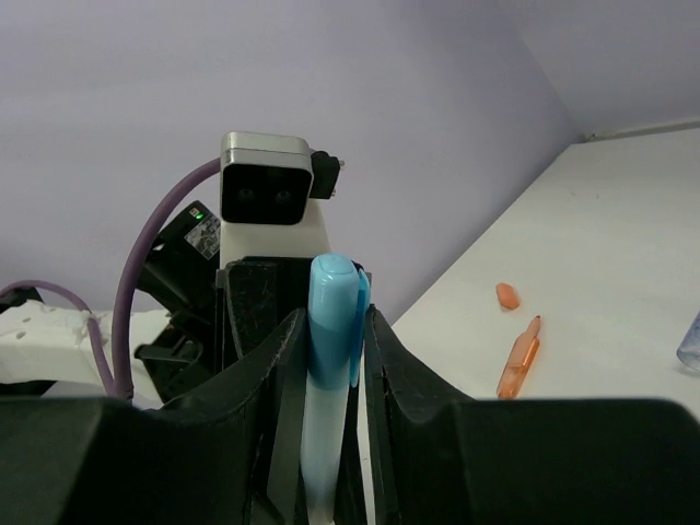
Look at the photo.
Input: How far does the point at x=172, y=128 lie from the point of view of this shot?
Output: approximately 646 millimetres
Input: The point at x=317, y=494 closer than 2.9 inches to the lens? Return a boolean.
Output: false
